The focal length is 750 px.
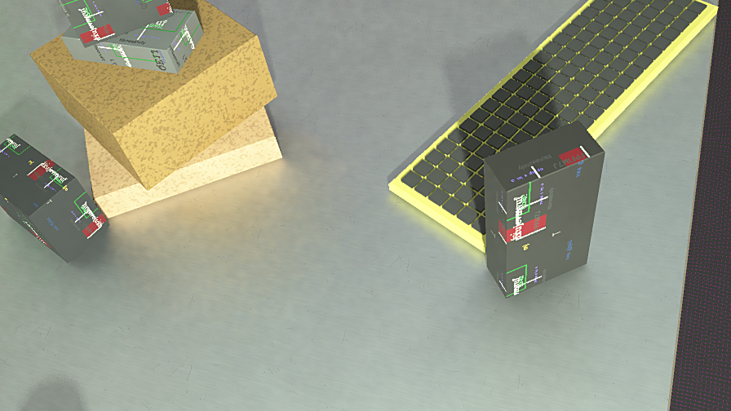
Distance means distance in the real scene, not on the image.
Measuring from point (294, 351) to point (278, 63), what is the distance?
0.407 metres

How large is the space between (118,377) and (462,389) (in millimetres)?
327

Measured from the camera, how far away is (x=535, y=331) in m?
0.686

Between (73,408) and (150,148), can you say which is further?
(150,148)

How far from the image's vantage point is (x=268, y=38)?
0.990 meters

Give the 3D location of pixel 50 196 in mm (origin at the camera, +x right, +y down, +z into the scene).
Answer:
(-317, -9, 757)

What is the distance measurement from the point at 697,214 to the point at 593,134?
1.093 m

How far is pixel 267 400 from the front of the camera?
2.243 feet

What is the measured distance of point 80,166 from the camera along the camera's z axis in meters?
0.898

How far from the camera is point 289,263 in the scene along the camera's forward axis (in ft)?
2.527

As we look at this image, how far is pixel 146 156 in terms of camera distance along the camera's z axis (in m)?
0.781

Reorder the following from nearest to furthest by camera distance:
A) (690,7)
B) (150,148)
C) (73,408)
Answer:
(73,408), (150,148), (690,7)

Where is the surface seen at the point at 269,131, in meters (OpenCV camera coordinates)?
(-0.107, -0.082, 0.836)

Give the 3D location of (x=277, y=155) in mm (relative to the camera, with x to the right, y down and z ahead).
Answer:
(-100, -57, 854)

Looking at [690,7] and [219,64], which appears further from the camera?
[690,7]

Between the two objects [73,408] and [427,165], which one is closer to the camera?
[73,408]

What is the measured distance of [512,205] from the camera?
0.596 m

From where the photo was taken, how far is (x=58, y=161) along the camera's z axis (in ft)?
2.983

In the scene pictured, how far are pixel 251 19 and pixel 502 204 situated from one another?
55.3cm

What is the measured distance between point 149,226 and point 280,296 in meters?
0.184

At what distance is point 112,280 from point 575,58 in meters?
0.569

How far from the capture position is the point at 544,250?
2.197 ft

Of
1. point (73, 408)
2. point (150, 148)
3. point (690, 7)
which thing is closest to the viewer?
point (73, 408)
